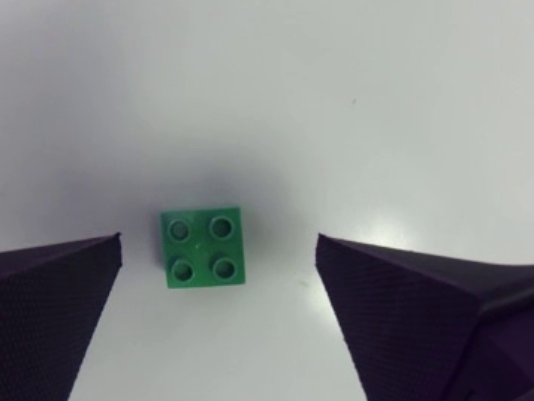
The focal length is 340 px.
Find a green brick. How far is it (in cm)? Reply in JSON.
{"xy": [204, 249], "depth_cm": 13.1}
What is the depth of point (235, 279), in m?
0.129
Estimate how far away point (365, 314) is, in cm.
7.0
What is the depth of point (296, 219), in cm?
14.9
